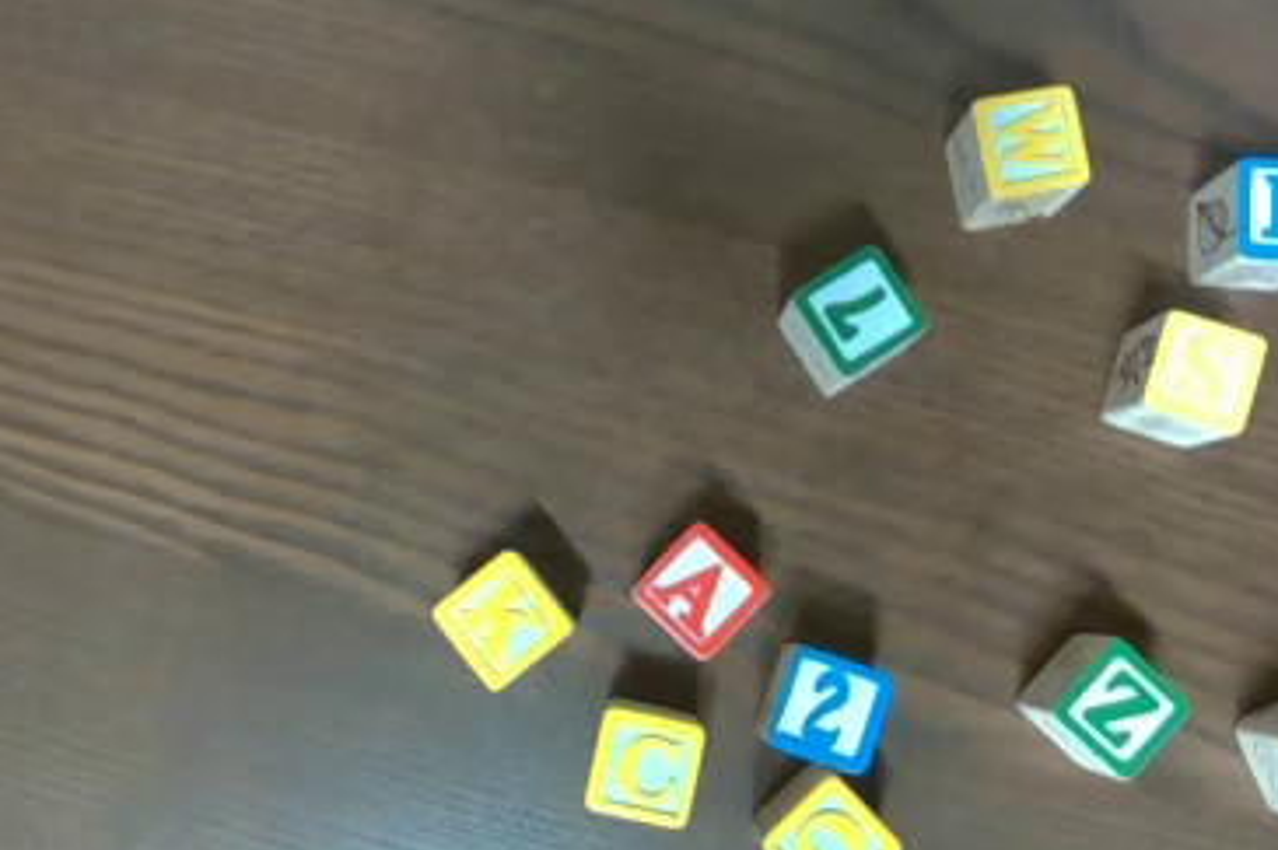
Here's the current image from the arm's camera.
1. Robot gripper fingers open to 70 mm: is the yellow block at pixel [649, 743] narrow enough to fit between them?
[A] Yes
[B] No
A
2. Do you think the yellow cube at pixel [502, 620] is too wide for the gripper fingers if they open to 19 mm?
[A] Yes
[B] No
A
3. If the yellow block at pixel [649, 743] had to go to where the yellow cube at pixel [502, 620] is, what would the move be in the camera's left/right, up/down and forward/back directions?
[A] 42 mm to the right, 35 mm up and 3 mm forward
[B] 42 mm to the left, 35 mm down and 3 mm forward
[C] 42 mm to the right, 35 mm down and 3 mm forward
[D] 42 mm to the left, 35 mm up and 3 mm forward
D
